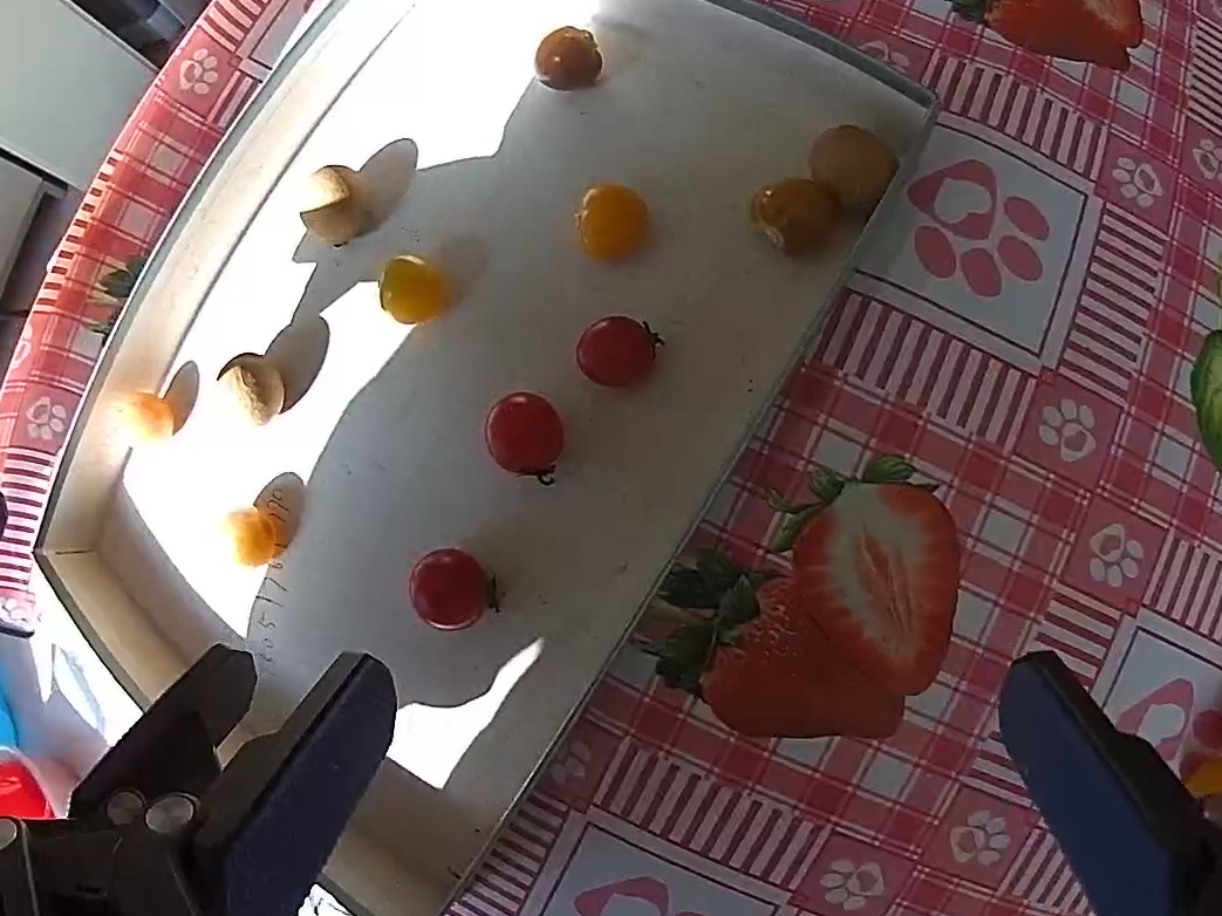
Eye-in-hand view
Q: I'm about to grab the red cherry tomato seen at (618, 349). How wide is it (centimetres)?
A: Approx. 2.2 cm
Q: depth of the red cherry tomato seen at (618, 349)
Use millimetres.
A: Approx. 192 mm
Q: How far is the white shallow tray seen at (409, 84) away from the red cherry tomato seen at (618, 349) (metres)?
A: Approx. 0.142 m
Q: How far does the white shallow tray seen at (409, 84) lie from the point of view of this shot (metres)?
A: Approx. 0.227 m
